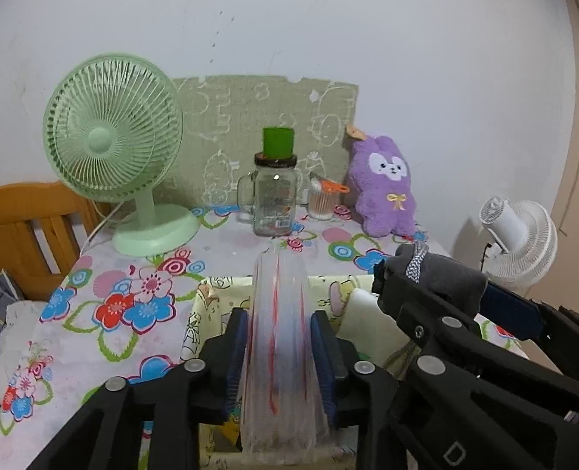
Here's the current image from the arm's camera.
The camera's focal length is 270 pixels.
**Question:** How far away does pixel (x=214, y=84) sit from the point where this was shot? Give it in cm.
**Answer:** 44.5

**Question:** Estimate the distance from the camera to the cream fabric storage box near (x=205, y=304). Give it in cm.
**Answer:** 20.2

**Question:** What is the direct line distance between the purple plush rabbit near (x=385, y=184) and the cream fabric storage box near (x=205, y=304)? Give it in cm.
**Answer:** 41.0

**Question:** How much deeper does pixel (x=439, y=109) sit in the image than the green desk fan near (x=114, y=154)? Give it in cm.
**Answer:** 26.2

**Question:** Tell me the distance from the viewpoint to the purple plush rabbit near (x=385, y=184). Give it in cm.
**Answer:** 48.4

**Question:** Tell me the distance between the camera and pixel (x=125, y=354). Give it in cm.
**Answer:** 23.6

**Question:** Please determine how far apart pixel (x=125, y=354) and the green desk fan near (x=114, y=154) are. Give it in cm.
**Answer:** 24.4

